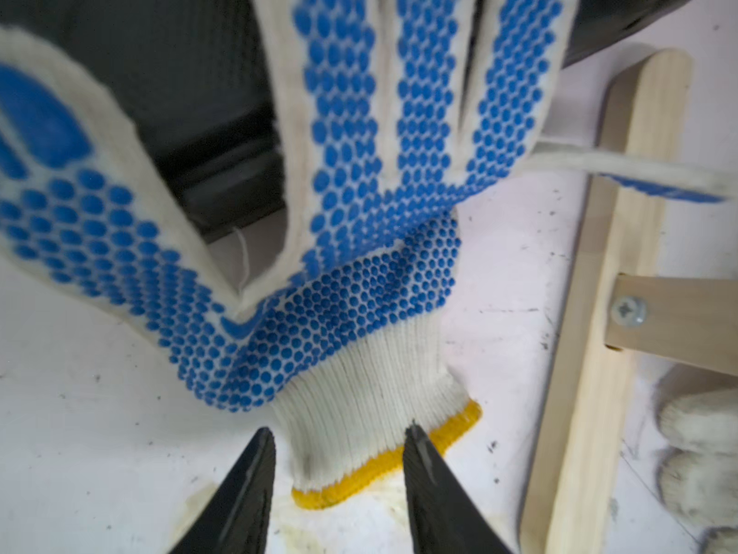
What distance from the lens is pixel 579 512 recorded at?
0.428 feet

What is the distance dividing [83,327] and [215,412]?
0.171 ft

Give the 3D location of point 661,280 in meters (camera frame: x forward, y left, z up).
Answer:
(0.119, -0.101, -0.001)

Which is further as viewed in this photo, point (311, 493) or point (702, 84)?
point (702, 84)

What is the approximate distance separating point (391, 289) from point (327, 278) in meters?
0.024

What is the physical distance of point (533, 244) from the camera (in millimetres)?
140

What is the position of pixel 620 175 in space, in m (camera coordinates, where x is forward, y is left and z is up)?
(0.092, -0.068, 0.026)

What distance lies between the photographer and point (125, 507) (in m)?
0.101

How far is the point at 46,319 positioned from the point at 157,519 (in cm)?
7.5

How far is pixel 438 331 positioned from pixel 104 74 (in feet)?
0.363

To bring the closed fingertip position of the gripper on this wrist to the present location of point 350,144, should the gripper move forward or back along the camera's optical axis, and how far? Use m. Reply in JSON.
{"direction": "back", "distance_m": 0.039}

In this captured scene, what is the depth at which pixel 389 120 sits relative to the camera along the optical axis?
0.061 metres

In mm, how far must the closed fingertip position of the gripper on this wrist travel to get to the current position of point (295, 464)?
26

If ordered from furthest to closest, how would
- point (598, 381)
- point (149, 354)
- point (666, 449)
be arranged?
point (666, 449) → point (598, 381) → point (149, 354)

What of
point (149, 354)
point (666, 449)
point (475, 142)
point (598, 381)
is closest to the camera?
point (475, 142)

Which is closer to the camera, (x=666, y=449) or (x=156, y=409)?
(x=156, y=409)

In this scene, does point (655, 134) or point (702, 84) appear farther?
point (702, 84)

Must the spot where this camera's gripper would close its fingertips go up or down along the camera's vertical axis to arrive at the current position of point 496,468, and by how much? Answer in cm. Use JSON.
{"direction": "down", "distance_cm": 2.6}

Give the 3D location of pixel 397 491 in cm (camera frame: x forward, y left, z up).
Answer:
(12.6, -1.0, -7.9)

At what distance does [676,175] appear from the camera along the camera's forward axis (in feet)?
0.282

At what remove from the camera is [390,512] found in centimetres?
12.5

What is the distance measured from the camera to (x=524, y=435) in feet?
0.456

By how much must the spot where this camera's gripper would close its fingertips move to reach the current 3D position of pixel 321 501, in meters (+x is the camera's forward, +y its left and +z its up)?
(0.010, 0.007, -0.023)

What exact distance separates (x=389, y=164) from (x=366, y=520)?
0.125 metres

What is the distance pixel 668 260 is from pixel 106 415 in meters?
0.241

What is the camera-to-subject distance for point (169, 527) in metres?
0.105

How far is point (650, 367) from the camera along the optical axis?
0.156 meters
